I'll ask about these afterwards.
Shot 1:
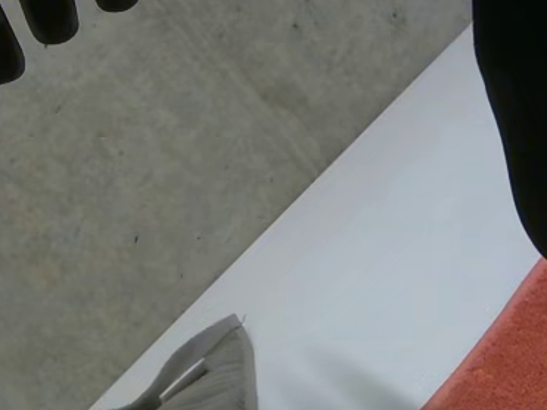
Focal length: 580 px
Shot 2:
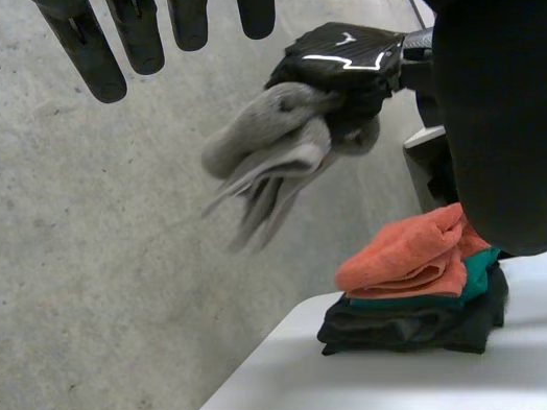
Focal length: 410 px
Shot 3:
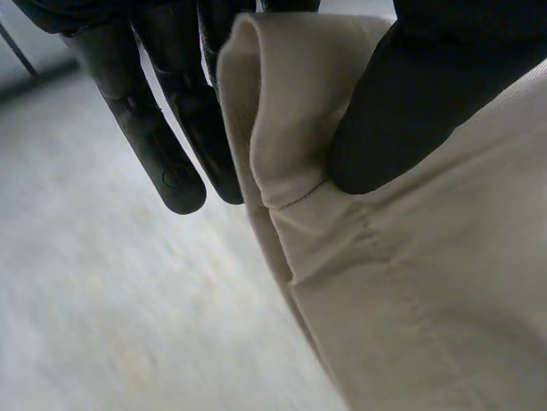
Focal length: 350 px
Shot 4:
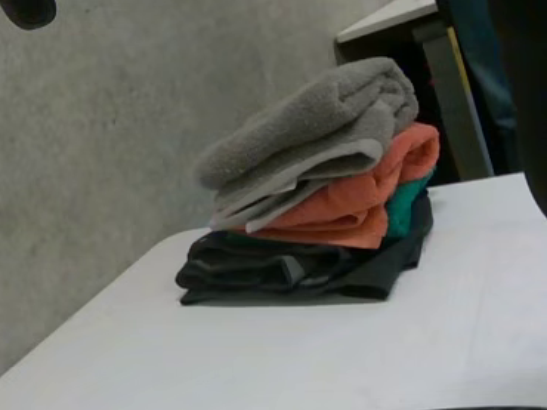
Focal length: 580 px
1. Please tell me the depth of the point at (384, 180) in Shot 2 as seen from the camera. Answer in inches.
Estimated at 59.0 inches.
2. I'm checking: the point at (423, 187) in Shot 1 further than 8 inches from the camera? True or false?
True
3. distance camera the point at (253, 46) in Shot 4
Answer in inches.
Close to 51.5 inches.
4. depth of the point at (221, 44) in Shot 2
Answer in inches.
The depth is 40.8 inches.
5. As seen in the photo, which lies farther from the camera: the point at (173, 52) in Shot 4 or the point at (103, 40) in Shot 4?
The farther one is the point at (173, 52) in Shot 4.
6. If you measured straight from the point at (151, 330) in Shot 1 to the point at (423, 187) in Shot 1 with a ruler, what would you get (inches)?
Around 13.7 inches, point to point.
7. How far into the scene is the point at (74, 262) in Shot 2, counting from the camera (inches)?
Close to 24.9 inches.
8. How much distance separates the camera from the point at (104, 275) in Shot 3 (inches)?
The depth is 23.8 inches.
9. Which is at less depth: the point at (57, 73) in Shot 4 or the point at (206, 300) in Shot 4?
The point at (206, 300) in Shot 4, it seems.
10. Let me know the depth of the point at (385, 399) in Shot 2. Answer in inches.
Maybe 20.0 inches.
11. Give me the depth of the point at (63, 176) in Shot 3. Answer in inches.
It's 30.0 inches away.
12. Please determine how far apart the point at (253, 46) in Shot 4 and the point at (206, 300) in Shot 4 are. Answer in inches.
roughly 31.3 inches
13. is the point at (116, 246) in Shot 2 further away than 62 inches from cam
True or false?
False
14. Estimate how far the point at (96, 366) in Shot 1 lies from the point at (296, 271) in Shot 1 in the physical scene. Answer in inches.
Best guess: 10.7 inches.
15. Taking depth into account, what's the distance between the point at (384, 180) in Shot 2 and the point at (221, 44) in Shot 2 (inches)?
Best guess: 30.8 inches.
